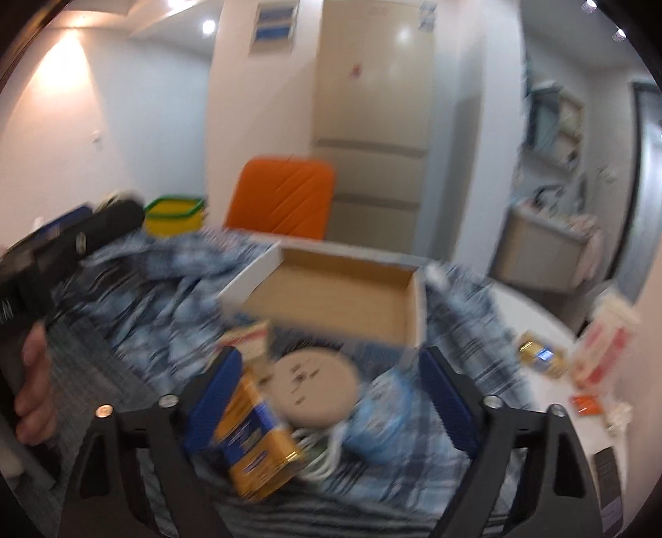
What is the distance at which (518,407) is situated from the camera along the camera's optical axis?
175 millimetres

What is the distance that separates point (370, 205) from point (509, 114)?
885 mm

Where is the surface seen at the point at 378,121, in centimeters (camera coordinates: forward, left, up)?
(91.3, -20.4, 66.5)

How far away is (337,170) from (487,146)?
0.743 m

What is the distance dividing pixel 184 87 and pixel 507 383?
3.667 meters

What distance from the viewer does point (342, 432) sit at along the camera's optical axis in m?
0.173

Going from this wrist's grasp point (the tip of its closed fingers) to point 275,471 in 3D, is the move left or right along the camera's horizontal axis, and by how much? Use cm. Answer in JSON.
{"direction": "left", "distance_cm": 3.1}

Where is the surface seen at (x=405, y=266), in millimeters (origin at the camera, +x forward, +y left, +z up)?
(403, -122, 20)

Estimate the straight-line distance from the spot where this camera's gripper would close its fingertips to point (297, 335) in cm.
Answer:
15.3

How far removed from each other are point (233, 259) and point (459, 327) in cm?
39.7

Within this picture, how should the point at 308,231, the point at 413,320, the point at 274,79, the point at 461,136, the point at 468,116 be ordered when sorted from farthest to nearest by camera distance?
the point at 274,79, the point at 461,136, the point at 468,116, the point at 308,231, the point at 413,320

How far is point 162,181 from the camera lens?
7.867ft

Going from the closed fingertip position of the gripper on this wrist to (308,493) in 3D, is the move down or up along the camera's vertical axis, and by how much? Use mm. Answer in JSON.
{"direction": "down", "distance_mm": 117}

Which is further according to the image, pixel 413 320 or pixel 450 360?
pixel 413 320

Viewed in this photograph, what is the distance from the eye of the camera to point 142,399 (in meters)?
0.153

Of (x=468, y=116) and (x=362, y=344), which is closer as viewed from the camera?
(x=362, y=344)

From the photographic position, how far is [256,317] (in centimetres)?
27.9

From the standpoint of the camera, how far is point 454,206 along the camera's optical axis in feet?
4.109

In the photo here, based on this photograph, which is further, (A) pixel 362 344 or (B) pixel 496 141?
(B) pixel 496 141

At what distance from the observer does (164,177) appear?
2397mm

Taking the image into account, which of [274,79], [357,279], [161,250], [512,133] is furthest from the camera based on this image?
[274,79]

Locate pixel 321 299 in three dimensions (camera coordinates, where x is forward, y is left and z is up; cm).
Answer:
(37.2, 1.4, -2.9)

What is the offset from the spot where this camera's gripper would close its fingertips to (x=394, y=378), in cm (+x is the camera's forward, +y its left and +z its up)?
(8.6, -5.8, -5.4)

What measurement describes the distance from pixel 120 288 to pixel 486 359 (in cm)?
49.3

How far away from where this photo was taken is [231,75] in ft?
4.105

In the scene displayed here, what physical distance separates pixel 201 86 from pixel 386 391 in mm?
3761

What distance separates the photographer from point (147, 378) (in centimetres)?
19.9
